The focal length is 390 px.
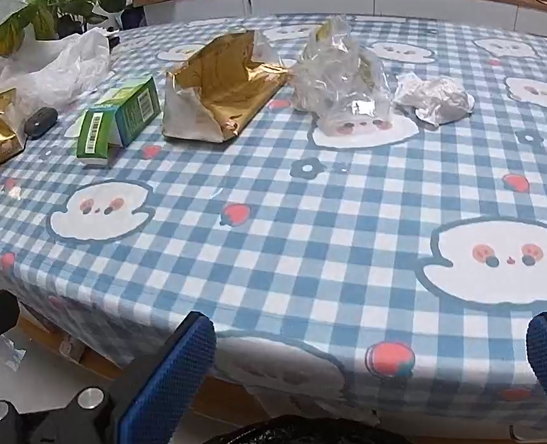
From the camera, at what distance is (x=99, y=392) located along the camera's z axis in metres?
0.076

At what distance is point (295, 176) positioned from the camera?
0.316 m

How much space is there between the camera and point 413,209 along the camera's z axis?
0.269 m

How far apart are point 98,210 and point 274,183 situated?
16.5 cm

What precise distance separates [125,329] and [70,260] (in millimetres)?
79

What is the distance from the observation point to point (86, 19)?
160.9 centimetres

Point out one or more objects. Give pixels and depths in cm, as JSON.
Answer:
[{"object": "blue-checked cloth-covered counter", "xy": [366, 204], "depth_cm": 28.1}]

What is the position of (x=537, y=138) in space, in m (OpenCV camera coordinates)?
(0.253, -0.083, 0.307)

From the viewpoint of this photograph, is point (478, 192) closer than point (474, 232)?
No

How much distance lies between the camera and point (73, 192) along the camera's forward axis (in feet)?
1.185

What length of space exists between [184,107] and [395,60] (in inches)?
11.26

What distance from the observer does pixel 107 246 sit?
11.70 inches

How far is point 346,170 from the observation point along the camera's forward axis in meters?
0.313

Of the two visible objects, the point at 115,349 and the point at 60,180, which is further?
the point at 60,180

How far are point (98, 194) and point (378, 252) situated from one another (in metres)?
0.264

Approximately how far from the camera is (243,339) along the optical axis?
0.223 m

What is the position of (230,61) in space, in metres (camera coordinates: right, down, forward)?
(-0.055, -0.173, 0.400)

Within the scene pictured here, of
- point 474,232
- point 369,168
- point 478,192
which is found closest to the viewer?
point 474,232
